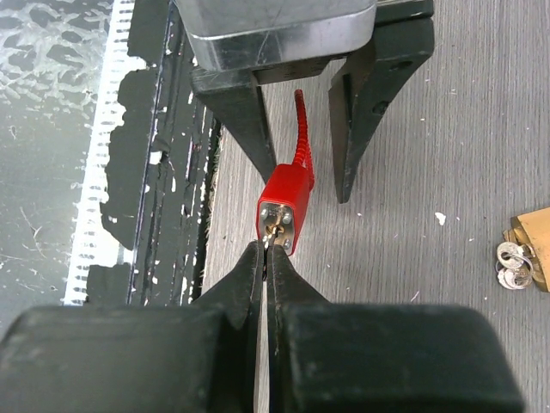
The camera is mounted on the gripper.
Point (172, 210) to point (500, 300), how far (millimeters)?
Straight-line distance, point (172, 210) to point (500, 300): 278 millimetres.
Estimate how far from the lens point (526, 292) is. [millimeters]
Along the camera's viewing axis, point (526, 292) is 248 millimetres out.
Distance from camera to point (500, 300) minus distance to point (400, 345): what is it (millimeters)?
The difference in camera distance, point (500, 300) minus point (400, 345), is 219 millimetres.
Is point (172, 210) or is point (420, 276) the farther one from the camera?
Between point (172, 210) and point (420, 276), the greater distance from the camera belongs to point (172, 210).
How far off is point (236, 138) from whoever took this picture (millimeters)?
Relative to the camera, point (236, 138) sits at a depth of 164 millimetres.
